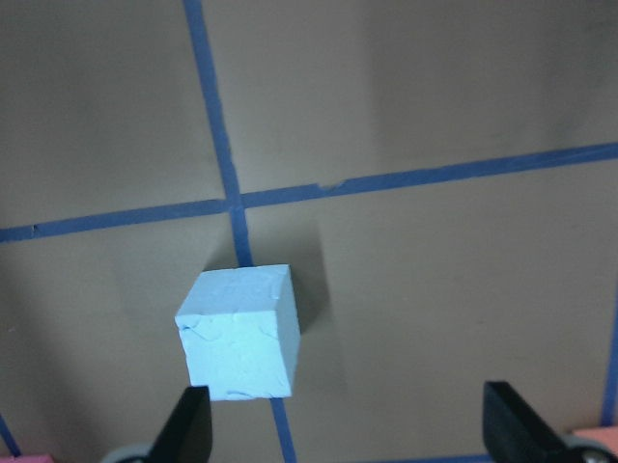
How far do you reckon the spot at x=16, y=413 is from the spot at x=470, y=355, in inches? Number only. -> 14.2
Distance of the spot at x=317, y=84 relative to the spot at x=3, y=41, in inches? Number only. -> 7.1
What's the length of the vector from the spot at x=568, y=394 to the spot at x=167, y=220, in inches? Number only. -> 12.1
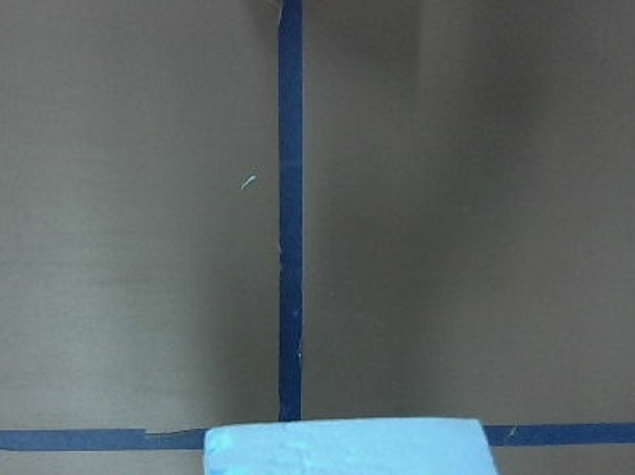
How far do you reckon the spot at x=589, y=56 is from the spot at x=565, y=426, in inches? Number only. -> 6.3
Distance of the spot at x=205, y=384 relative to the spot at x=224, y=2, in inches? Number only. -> 6.3
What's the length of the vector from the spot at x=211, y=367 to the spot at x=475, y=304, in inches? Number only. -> 4.7
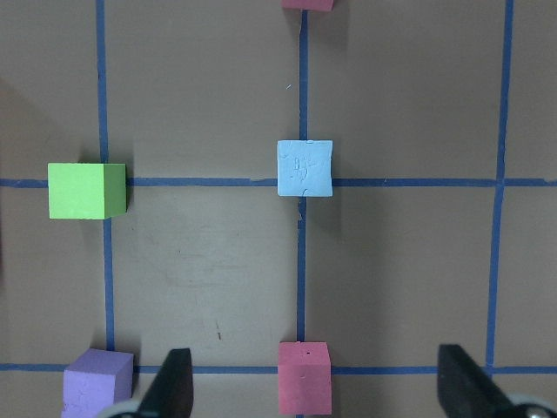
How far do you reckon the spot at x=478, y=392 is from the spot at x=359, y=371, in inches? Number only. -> 16.7
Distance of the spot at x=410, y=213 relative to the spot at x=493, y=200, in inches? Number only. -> 4.0
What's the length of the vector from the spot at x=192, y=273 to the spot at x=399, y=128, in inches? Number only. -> 12.1
